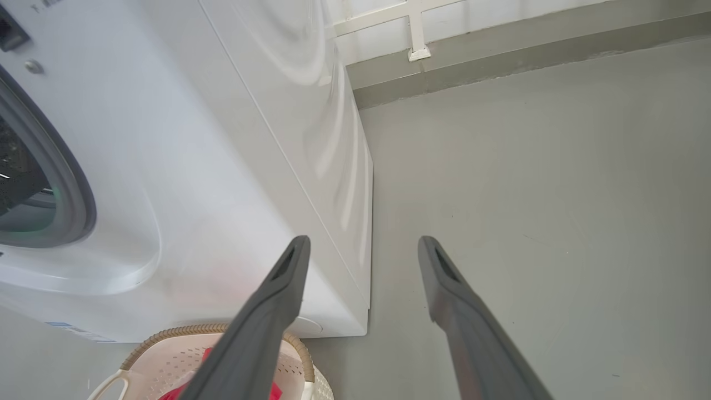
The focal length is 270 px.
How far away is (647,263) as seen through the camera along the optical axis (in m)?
0.378

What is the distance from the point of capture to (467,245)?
48.7 cm

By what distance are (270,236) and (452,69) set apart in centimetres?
81.3

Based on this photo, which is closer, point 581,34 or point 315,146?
point 315,146

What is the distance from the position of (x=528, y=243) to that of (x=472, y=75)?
1.916 ft

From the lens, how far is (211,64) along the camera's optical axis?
0.508 ft

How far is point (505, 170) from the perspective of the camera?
1.882 ft

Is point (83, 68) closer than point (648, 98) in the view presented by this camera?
Yes

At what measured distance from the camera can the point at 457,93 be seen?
2.695 ft

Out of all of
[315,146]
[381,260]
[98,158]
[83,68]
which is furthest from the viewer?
[381,260]

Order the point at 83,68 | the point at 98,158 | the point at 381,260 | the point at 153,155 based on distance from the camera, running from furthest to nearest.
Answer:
the point at 381,260 > the point at 98,158 > the point at 153,155 > the point at 83,68

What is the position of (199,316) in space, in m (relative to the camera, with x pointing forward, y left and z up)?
(0.386, 0.223, -0.167)

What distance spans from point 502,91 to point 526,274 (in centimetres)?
56.4

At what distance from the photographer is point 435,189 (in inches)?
23.52

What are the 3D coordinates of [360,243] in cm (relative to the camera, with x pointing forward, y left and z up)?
(44.4, -1.0, -6.9)

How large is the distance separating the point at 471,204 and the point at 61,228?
608 mm

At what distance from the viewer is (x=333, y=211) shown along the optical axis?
13.12 inches

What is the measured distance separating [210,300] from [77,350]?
0.572 m

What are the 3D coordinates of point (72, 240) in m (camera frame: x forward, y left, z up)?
(0.291, 0.316, -0.043)

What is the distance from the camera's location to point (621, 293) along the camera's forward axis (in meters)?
0.366

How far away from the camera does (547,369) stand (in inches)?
13.26

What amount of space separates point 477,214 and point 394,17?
678mm

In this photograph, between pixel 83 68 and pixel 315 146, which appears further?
pixel 315 146
